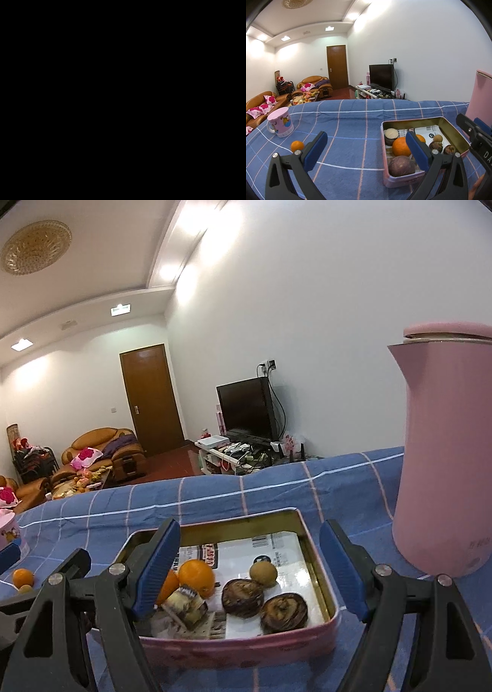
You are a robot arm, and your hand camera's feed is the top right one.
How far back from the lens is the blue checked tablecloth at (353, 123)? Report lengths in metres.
Depth: 0.28m.
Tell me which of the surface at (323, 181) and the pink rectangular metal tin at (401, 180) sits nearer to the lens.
Pretty sure it's the pink rectangular metal tin at (401, 180).
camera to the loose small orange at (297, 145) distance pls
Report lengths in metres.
0.17m from the camera.
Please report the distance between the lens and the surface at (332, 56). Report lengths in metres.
Estimated at 3.62m.
